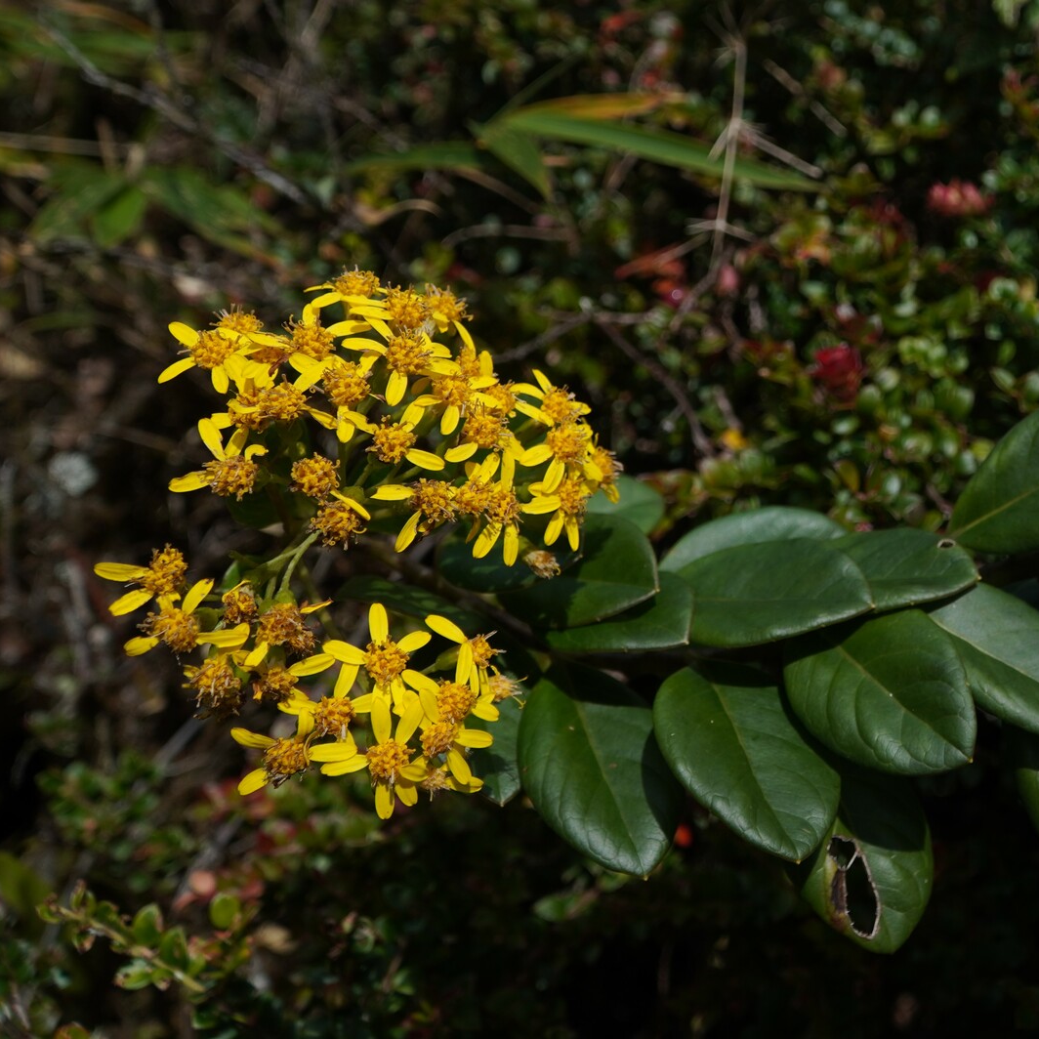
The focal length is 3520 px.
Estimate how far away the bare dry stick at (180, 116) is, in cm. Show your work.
Edges: (44, 31), (317, 205)
True size: about 8.3 cm
Apparent size = sqrt((317 - 44)^2 + (205 - 31)^2) = 324 px
Depth = focal length * true size / apparent size = 3520 * 8.3 / 324 = 90.2 cm
